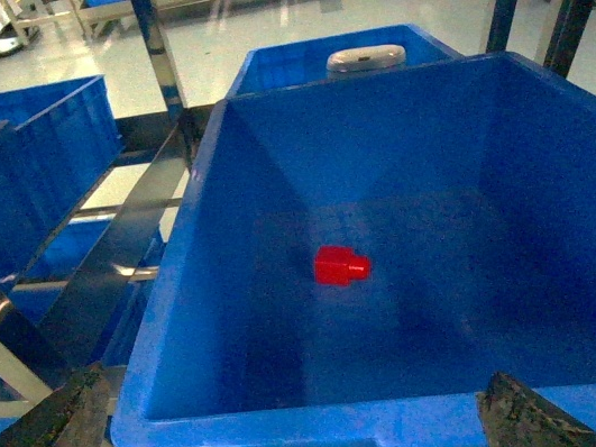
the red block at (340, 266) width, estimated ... 6.3 cm
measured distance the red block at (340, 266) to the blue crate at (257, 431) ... 33.6 cm
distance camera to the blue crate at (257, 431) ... 18.3 cm
